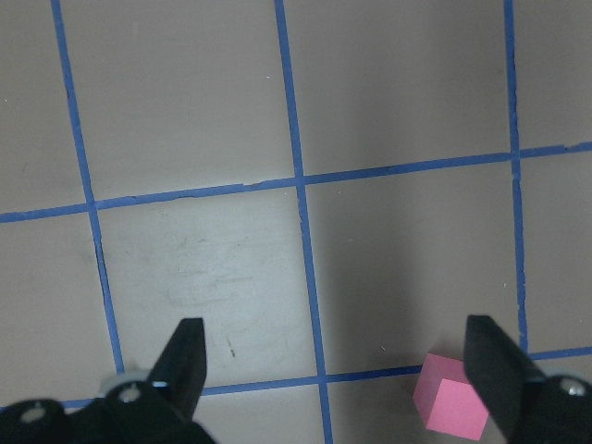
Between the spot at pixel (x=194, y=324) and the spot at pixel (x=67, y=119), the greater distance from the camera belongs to the spot at pixel (x=67, y=119).
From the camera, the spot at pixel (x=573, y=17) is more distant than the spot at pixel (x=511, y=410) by 35cm.
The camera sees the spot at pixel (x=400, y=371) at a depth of 52cm.
